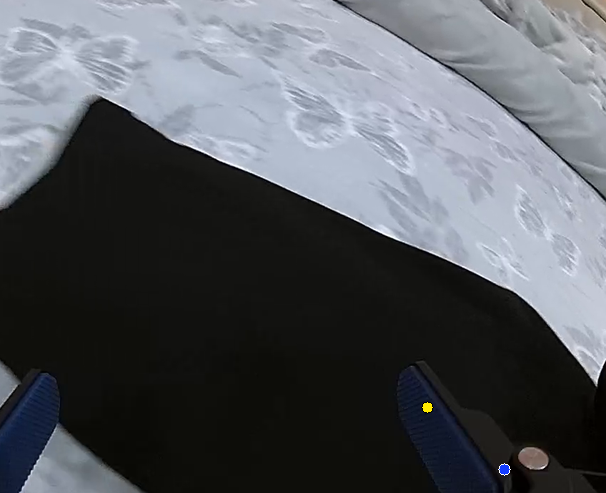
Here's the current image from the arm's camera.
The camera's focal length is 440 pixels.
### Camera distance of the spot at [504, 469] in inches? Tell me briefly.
Depth: 2.9 inches.

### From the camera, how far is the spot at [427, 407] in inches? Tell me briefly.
About 4.0 inches from the camera.

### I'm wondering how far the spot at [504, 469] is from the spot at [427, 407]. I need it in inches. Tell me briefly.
approx 1.2 inches

